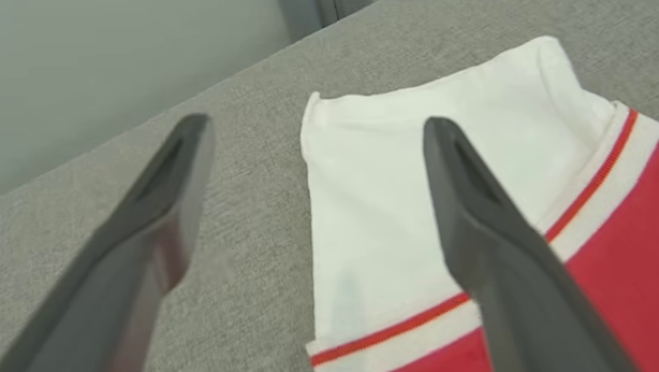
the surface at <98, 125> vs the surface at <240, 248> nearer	The surface at <240, 248>.
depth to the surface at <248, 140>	10.7 in.
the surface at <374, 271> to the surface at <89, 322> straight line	6.1 in.
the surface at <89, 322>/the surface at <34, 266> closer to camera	The surface at <89, 322>.
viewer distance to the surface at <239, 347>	8.4 in.
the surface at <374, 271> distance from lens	8.4 in.
